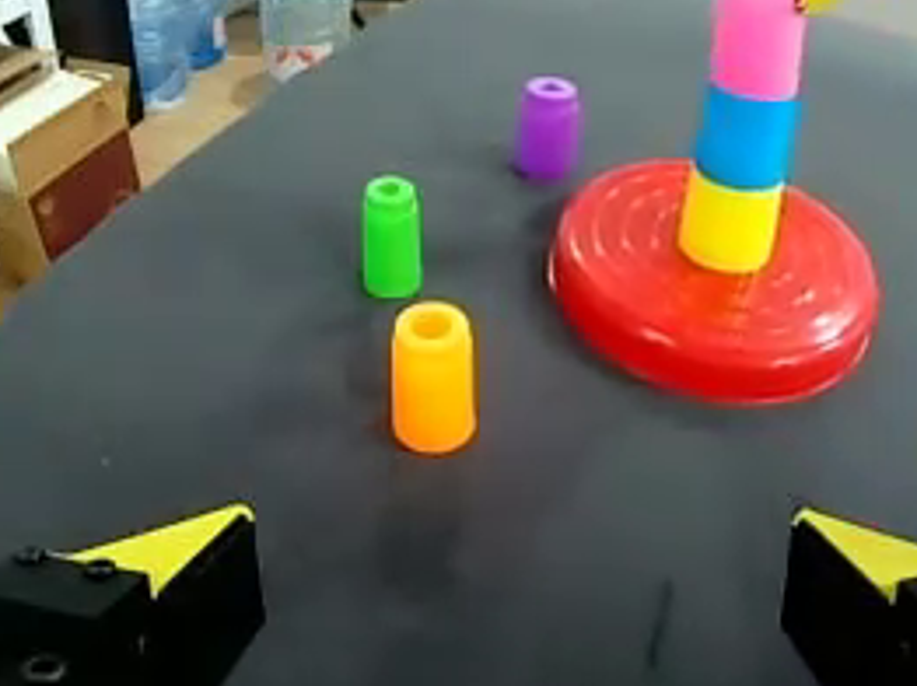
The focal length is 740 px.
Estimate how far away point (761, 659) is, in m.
0.22
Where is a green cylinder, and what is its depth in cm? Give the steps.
Position in the image: (390, 197)
Endpoints: (393, 176), (393, 299)
Span in the image = 299 - 176 = 123 px
Physical span ≈ 5.9 cm
Depth = focal length * physical span / span in the image = 740 * 5.9 / 123 = 35.5 cm
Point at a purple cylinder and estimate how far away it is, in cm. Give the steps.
Position in the image: (547, 152)
Endpoints: (547, 78), (547, 180)
Span in the image = 180 - 78 = 102 px
Physical span ≈ 6.3 cm
Depth = focal length * physical span / span in the image = 740 * 6.3 / 102 = 45.7 cm
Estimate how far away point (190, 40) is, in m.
2.10
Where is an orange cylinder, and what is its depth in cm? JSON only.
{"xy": [432, 355], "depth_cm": 25.5}
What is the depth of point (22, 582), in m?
0.07
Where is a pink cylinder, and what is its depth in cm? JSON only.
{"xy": [757, 5], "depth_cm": 28.1}
